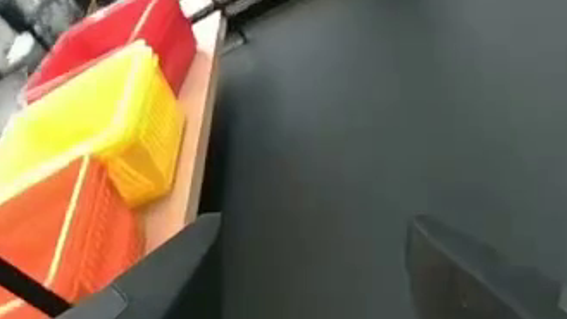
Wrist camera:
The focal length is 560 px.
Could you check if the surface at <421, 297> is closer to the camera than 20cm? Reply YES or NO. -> YES
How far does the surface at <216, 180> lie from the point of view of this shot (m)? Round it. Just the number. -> 0.47
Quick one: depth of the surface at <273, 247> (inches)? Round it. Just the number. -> 15
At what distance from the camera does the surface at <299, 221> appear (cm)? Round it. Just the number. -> 38
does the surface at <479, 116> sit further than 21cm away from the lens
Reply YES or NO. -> YES
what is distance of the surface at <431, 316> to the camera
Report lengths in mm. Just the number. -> 94
